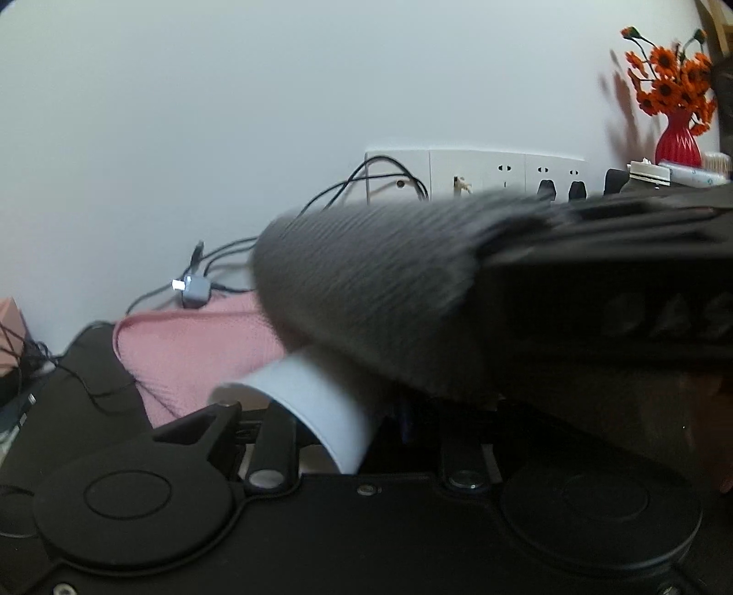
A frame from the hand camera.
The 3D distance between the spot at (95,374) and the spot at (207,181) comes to twenty-four centimetres.
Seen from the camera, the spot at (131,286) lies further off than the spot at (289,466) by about twenty-nine centimetres.
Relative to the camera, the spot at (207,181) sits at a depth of thirty-five centimetres.
